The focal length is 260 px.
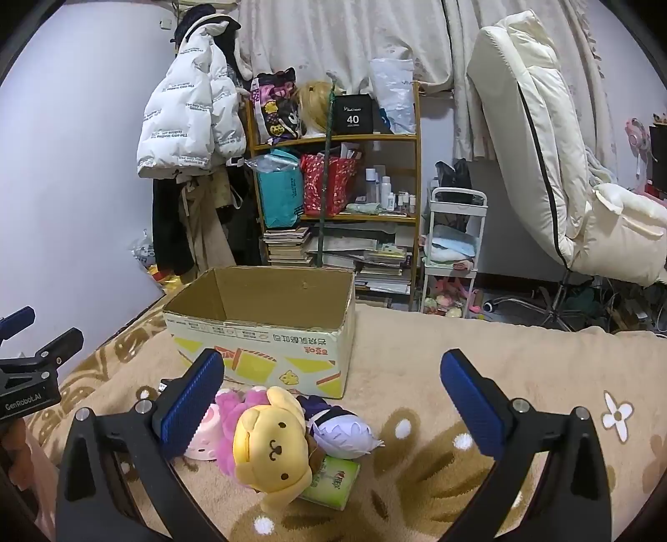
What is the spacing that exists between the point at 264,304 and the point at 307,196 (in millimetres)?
709

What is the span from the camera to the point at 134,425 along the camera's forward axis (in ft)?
0.165

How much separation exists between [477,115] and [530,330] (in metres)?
0.897

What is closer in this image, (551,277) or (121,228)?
(121,228)

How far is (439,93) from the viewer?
855 mm

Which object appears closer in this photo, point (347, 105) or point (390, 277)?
point (347, 105)

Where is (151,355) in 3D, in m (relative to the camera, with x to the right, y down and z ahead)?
(-0.323, 0.141, 0.361)

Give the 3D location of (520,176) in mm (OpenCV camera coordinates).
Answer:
(579, -309, 594)

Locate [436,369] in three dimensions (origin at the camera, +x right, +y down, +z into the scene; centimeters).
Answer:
(14.9, 13.2, 33.2)

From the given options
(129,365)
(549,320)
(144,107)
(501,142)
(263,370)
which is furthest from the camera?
(144,107)

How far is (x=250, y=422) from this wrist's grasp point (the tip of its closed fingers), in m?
0.125

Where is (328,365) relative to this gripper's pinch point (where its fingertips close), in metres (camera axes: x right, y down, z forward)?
(-0.006, 0.061, 0.142)

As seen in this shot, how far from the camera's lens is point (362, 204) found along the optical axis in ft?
3.499

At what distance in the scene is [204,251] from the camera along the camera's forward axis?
1123mm

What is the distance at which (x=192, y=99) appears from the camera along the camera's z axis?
65.8 centimetres

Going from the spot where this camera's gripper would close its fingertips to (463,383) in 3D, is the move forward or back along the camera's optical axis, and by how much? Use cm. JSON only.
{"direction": "back", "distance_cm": 4.8}

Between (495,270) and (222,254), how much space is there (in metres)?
1.396

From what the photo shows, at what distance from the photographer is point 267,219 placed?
1057 millimetres

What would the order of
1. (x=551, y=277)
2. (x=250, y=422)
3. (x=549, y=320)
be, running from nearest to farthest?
(x=250, y=422), (x=549, y=320), (x=551, y=277)

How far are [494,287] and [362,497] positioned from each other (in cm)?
134.2

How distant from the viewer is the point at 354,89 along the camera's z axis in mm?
858

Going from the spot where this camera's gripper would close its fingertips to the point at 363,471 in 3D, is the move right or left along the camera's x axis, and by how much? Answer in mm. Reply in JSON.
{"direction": "right", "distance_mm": 31}

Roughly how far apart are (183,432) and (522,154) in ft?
2.747

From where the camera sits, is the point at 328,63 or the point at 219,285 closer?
the point at 219,285

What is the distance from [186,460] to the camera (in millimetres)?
212

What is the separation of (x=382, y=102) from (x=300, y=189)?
1.589 feet

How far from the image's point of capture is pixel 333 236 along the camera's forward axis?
1.135 metres
